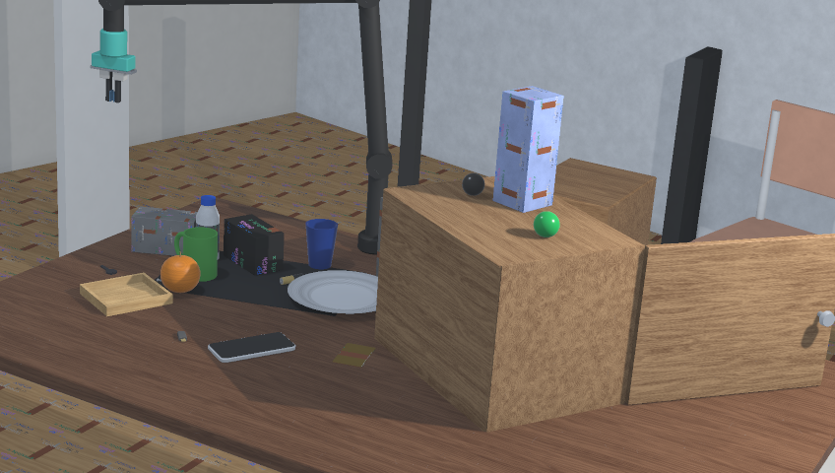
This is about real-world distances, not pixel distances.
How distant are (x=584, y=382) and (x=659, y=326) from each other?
15.6 cm

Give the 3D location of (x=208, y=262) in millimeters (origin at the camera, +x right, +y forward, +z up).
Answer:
(-406, 2806, -51)

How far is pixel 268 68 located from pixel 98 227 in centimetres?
214.6

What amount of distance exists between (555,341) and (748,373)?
0.397 metres

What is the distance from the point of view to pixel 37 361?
2.443 metres

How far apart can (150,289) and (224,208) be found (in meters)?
0.497

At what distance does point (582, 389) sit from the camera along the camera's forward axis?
2383 mm

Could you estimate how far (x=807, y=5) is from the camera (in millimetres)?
5185

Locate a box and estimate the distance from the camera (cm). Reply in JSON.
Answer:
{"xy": [159, 230], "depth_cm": 291.2}

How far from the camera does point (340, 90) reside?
6.922 metres

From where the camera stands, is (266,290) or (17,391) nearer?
(266,290)

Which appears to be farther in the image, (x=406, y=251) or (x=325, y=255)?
(x=325, y=255)

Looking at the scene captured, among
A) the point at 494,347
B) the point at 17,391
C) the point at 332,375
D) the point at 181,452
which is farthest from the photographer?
the point at 17,391

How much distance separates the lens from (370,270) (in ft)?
9.613

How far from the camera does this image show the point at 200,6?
21.436 ft

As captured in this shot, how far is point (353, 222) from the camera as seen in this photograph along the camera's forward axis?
5729mm

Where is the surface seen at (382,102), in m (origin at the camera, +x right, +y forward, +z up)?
(-0.071, 2.919, 0.270)

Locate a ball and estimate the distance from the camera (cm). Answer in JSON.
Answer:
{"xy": [546, 224], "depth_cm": 232.2}

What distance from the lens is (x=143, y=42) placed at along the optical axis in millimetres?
6354
